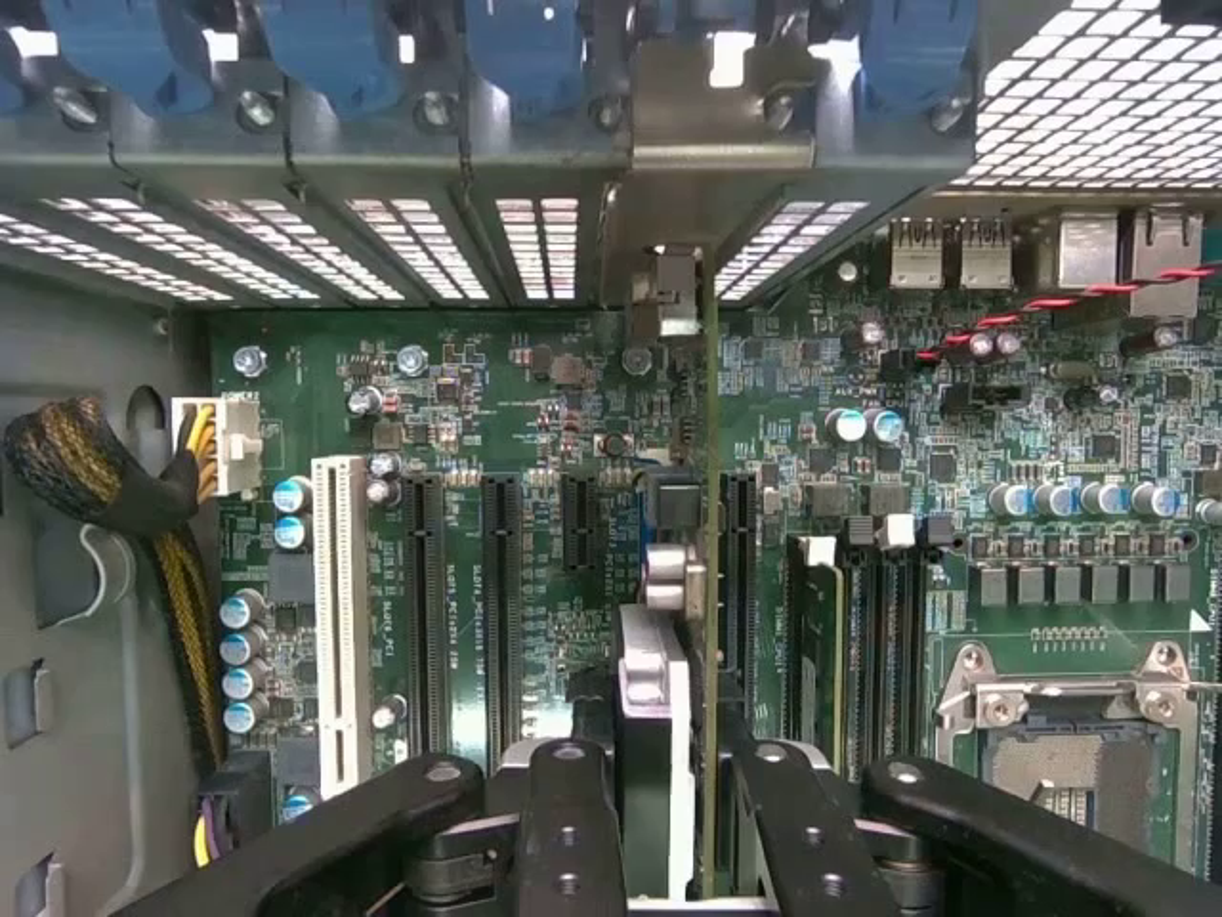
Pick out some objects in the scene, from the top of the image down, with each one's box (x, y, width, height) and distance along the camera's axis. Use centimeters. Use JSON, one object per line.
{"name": "green motherboard", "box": [212, 271, 1010, 602], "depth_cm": 20.0}
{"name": "black cable bundle", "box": [4, 397, 221, 381], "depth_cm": 12.7}
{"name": "white power connector", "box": [172, 397, 91, 100], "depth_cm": 17.9}
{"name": "blue capacitor", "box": [865, 409, 40, 36], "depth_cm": 19.5}
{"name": "white PCI slot", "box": [311, 457, 61, 342], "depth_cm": 18.4}
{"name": "black PCI slot", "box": [561, 472, 39, 99], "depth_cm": 18.9}
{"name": "black PCI slot", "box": [481, 474, 42, 300], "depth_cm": 19.2}
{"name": "black PCI slot", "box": [403, 474, 48, 283], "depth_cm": 19.9}
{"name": "black PCI slot", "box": [718, 474, 40, 248], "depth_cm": 19.2}
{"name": "blue capacitor", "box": [271, 476, 40, 38], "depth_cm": 18.8}
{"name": "blue capacitor", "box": [273, 516, 36, 34], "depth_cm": 18.8}
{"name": "blue capacitor", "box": [220, 588, 45, 42], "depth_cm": 18.9}
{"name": "blue capacitor", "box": [220, 625, 45, 42], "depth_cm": 19.0}
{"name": "blue capacitor", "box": [221, 657, 50, 44], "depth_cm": 19.0}
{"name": "blue capacitor", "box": [223, 693, 46, 43], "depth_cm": 19.0}
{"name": "blue capacitor", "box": [281, 787, 40, 34], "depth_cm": 19.4}

